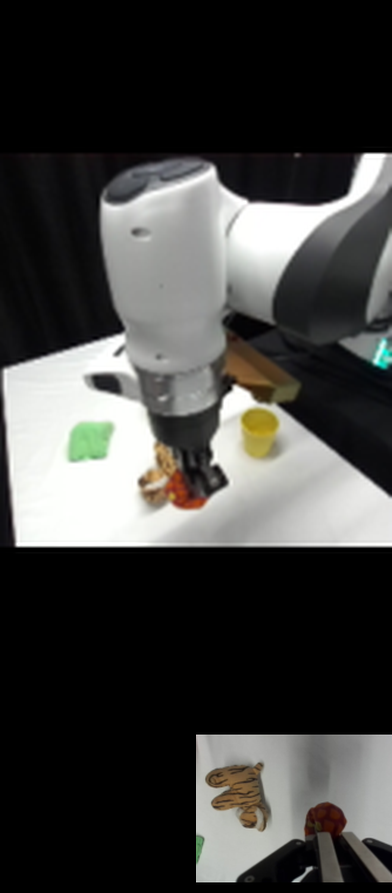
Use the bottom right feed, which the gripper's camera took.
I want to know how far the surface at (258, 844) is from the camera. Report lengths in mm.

around 325 mm

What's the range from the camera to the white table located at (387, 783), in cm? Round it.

around 30 cm

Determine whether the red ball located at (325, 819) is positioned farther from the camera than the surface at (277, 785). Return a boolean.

false

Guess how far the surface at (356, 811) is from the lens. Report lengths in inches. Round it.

around 12 in

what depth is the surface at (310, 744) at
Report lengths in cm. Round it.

around 29 cm

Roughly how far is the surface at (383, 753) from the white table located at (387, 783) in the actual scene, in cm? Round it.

around 6 cm

